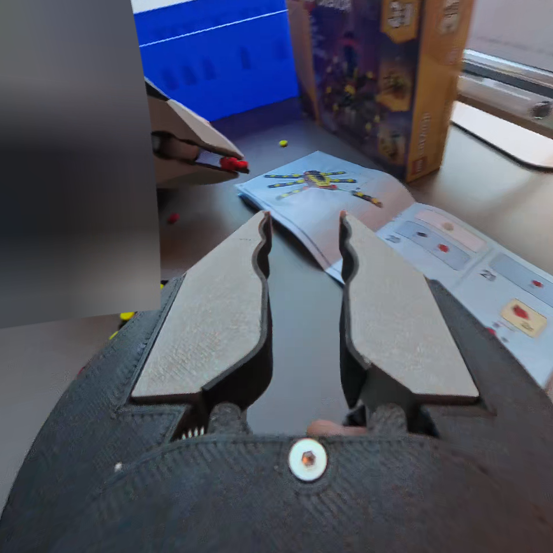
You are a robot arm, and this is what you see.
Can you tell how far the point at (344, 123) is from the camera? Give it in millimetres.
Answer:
307 millimetres
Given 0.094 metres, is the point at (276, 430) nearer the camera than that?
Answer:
No
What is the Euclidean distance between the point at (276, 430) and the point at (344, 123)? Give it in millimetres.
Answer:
284 millimetres
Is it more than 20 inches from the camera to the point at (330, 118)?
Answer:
No
